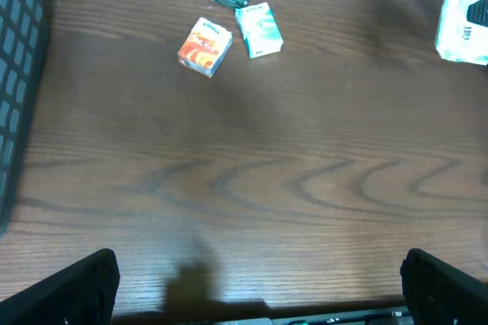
How much more must the gripper move forward for its fingers to be level with the barcode?
Answer:
About 24.1 centimetres.
In which direction and by how much should the end effector translate sideways to align with the barcode?
Answer:
20.7 centimetres to the right.
